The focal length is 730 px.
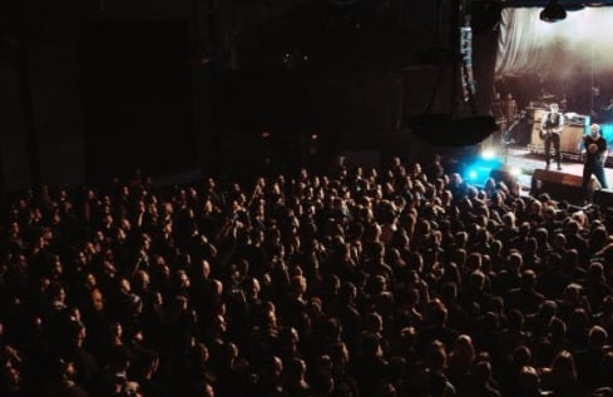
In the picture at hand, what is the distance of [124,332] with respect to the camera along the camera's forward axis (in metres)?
6.18

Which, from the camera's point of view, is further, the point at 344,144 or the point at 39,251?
the point at 344,144

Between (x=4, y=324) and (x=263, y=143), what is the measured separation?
28.6 feet

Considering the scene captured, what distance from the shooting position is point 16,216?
8.60 m

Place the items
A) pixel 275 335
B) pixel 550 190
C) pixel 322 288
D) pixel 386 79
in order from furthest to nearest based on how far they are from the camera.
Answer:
pixel 386 79 > pixel 550 190 > pixel 322 288 > pixel 275 335

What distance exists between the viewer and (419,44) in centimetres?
1437

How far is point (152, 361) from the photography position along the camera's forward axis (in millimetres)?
5516

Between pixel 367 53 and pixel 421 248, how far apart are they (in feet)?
24.1

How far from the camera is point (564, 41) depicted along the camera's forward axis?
59.8 feet

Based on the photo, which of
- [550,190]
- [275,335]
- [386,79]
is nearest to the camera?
[275,335]

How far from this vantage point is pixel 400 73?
14.4 metres

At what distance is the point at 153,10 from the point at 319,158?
13.7 feet

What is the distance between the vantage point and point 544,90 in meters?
18.8

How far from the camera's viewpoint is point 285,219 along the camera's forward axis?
864 cm

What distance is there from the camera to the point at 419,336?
596cm

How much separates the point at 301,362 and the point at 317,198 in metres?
4.62

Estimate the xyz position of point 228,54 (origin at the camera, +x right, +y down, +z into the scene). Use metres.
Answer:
(-1.57, -2.91, 14.76)

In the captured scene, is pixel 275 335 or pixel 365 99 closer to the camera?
pixel 275 335

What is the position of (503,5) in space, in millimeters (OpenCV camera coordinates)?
(2905, -2849, 10667)

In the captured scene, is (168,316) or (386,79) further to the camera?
(386,79)

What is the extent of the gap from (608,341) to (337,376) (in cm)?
229

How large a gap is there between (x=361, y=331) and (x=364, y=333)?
0.24m

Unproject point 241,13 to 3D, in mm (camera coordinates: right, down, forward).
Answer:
(-1314, -3749, 14763)
